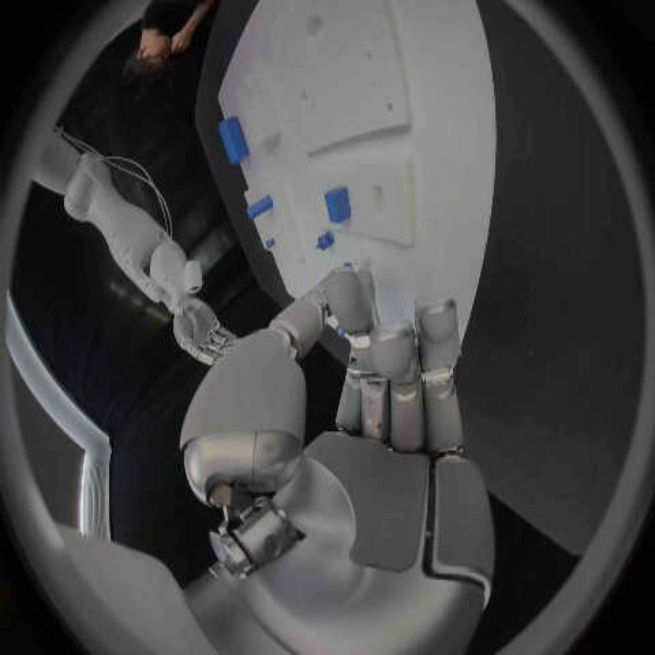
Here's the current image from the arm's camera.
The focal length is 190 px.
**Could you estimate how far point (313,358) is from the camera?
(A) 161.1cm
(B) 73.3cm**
B

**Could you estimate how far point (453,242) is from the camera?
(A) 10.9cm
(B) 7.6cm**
A

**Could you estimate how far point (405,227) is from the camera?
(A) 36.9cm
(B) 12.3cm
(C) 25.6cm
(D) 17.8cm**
B

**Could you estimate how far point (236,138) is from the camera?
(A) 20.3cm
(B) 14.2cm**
A

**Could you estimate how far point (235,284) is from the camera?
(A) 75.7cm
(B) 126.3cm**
B

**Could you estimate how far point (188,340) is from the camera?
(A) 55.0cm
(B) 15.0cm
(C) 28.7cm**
C

